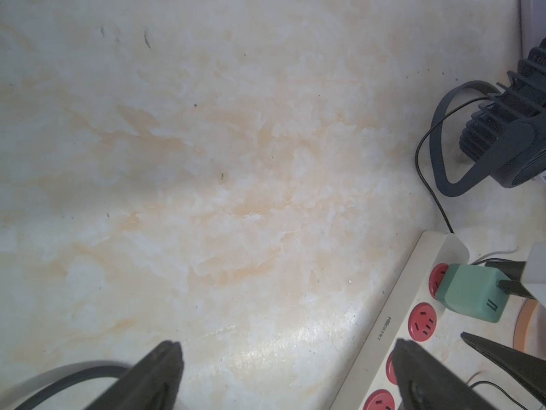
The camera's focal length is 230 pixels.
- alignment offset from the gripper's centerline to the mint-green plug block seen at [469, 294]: Right: 17 cm / down: 7 cm.
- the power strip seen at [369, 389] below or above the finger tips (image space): Below.
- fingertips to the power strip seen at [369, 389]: Right: 8 cm / down: 14 cm / forward: 6 cm.
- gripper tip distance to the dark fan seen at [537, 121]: 25 cm.
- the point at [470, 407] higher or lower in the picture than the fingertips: Lower.
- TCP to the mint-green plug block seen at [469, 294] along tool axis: 9 cm.
